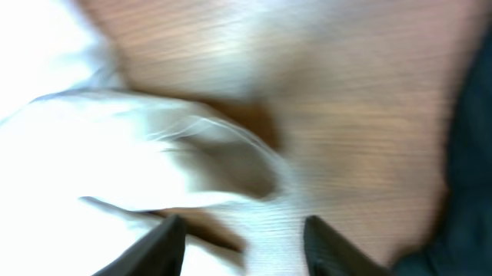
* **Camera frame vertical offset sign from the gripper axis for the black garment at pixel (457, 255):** down
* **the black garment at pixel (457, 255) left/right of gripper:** right
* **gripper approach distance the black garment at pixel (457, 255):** 5 cm
